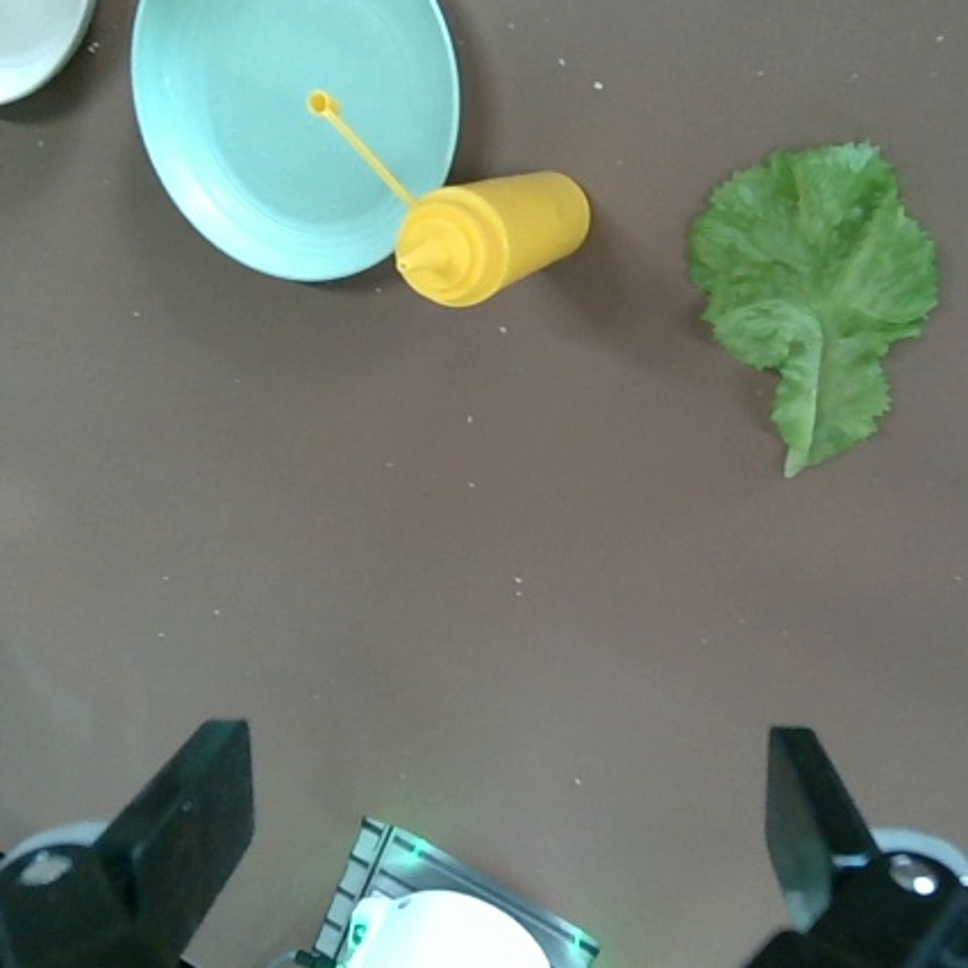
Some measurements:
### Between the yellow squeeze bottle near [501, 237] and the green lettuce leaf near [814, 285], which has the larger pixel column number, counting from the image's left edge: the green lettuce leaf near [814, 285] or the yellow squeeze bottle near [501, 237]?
The green lettuce leaf.

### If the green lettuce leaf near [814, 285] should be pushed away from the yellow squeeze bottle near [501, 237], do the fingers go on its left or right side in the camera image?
Left.

